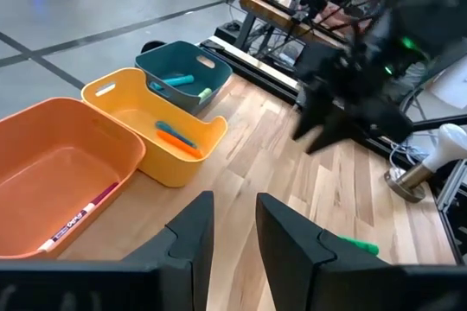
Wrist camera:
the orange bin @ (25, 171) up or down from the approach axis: Down.
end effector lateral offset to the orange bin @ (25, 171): Left 252mm.
